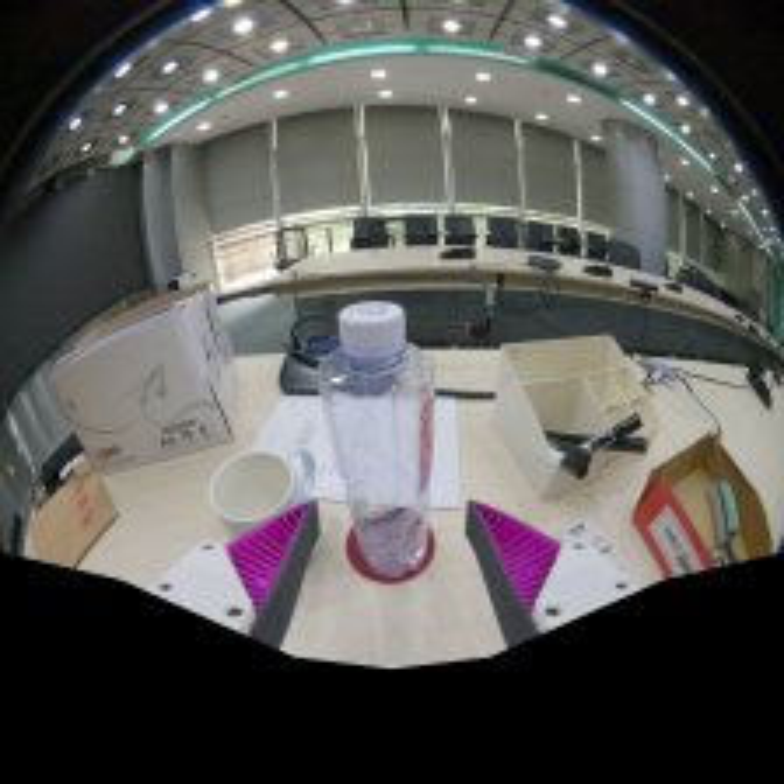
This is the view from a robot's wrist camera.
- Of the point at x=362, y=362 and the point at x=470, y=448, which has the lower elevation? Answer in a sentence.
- The point at x=470, y=448 is lower.
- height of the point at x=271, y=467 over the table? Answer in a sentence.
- Its height is 0.087 meters.
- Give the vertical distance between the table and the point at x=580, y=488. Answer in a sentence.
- Its height is 0.000 meters.
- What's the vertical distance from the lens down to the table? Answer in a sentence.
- It's 0.285 meters up.
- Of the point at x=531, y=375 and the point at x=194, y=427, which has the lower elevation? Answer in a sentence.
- It's the point at x=194, y=427.
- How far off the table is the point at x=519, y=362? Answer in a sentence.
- Its height is 0.094 meters.
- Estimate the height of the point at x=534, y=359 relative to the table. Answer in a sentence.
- Its height is 0.096 meters.
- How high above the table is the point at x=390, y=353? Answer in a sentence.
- It's 0.221 meters up.
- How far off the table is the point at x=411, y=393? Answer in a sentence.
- It's 0.206 meters up.
